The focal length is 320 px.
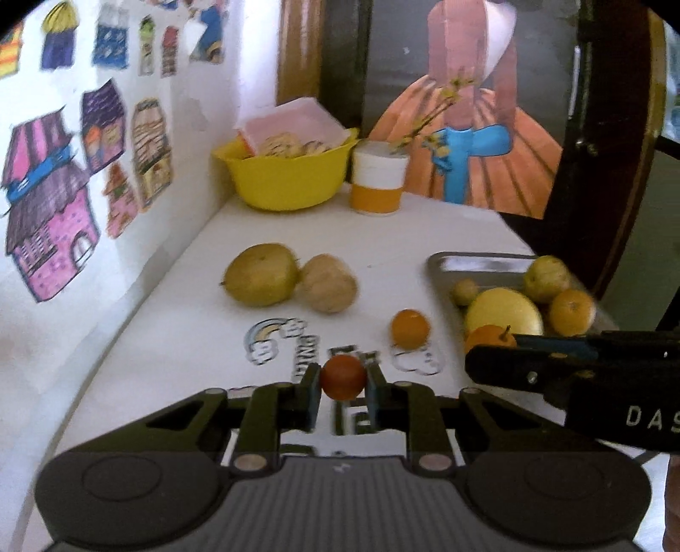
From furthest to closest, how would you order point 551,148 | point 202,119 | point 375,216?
point 551,148 → point 375,216 → point 202,119

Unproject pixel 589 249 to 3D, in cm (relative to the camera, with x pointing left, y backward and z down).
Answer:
(-76.7, -74.7, -14.1)

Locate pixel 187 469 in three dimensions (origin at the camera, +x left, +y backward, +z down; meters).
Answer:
(0.033, -0.053, 0.037)

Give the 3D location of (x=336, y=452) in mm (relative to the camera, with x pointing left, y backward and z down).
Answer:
(3, -170, 93)

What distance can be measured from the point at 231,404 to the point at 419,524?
0.075 meters

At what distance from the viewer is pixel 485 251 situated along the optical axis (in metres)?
0.407

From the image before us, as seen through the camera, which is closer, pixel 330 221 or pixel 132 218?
pixel 132 218

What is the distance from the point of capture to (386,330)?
0.865 feet

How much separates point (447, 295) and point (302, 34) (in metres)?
0.497

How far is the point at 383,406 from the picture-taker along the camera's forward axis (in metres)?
0.098

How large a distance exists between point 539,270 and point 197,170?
0.427m

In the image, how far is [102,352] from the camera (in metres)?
0.202

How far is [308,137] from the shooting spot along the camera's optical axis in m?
0.422

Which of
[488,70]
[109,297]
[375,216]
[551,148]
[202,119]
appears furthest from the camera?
[551,148]

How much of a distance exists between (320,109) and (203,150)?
19.8cm

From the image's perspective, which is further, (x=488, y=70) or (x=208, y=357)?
(x=488, y=70)

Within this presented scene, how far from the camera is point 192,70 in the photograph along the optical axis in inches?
11.20

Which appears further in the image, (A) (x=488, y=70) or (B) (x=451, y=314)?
(A) (x=488, y=70)

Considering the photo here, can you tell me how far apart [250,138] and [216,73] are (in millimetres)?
141

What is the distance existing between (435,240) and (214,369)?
32.9 cm

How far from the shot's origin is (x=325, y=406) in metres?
0.196

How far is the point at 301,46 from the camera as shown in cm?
41.9

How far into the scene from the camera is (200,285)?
0.295 meters
